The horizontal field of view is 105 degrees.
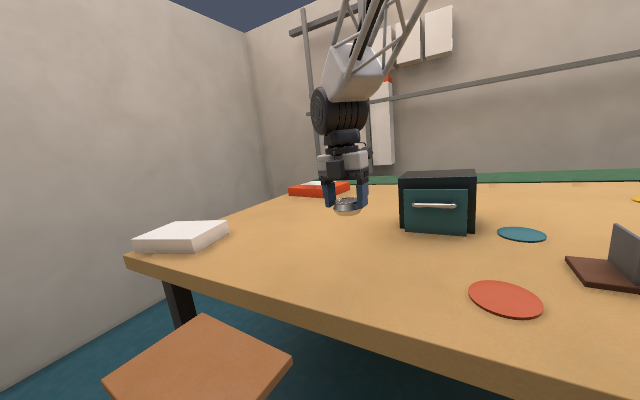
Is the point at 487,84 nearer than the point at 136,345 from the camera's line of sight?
No

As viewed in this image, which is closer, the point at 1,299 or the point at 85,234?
the point at 1,299

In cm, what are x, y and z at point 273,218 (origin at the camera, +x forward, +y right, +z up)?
(103.5, -19.6, -7.8)

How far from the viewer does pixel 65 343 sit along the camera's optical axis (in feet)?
4.61

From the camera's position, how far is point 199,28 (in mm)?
2075

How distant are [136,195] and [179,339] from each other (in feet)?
5.64

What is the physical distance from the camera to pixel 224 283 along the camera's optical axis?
1.831 ft

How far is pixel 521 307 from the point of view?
0.38 metres

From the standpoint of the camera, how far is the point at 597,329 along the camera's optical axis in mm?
333

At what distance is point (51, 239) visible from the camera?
4.425ft

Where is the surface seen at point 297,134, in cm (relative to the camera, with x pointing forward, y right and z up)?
(248.7, -22.8, 66.3)

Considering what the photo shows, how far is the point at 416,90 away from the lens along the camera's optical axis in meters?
1.87

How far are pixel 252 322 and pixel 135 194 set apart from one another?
117.9cm

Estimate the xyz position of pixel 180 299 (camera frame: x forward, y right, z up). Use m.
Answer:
(0.871, -0.495, -0.353)

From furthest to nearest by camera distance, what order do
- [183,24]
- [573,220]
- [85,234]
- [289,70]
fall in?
[289,70] > [183,24] > [85,234] > [573,220]

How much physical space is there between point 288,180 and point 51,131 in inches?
69.29

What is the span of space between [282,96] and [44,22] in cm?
159.2

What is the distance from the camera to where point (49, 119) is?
4.376ft

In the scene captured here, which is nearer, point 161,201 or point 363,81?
point 363,81

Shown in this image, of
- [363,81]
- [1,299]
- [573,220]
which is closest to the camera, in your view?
[363,81]

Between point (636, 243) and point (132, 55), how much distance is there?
2.42 metres

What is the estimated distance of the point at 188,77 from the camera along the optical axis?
2000mm

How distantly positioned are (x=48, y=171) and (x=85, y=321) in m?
0.90
